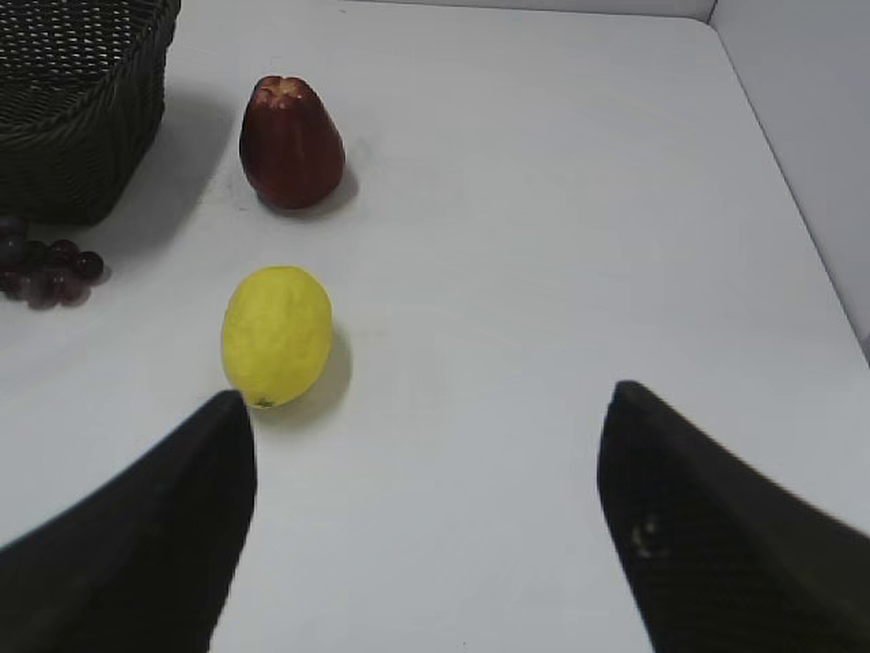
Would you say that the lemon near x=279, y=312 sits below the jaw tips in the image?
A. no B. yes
A.

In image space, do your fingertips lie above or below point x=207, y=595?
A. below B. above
B.

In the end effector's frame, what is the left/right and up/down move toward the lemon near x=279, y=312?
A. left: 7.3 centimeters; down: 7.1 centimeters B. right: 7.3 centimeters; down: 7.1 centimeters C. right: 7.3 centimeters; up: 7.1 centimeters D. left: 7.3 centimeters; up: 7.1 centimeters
A.

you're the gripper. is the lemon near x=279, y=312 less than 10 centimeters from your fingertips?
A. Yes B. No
B.

